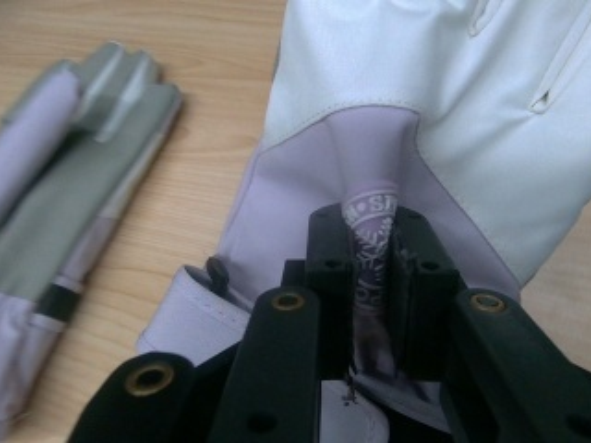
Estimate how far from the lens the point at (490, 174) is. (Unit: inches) Depth: 4.6 inches.
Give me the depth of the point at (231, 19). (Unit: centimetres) Roughly 32.0 centimetres from the viewpoint.
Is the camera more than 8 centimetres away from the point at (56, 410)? yes
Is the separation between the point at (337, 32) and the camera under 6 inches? yes
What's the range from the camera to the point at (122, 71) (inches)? Somewhere near 11.1 inches.
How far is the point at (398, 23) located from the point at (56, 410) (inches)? Just about 8.9 inches.
